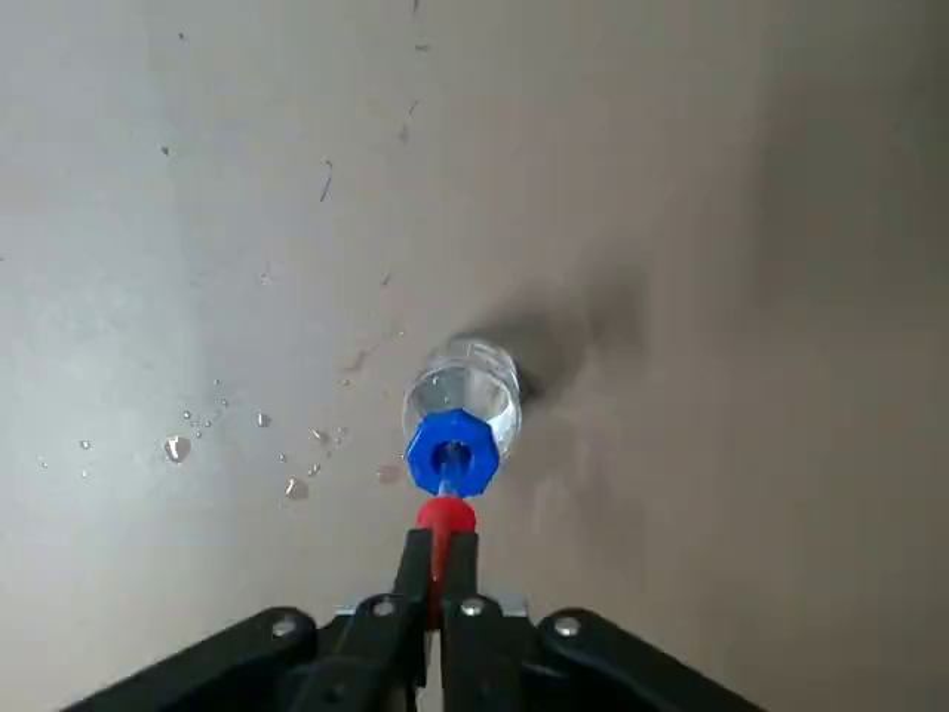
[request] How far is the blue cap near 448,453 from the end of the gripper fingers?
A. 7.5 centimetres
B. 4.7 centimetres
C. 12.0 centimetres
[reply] A
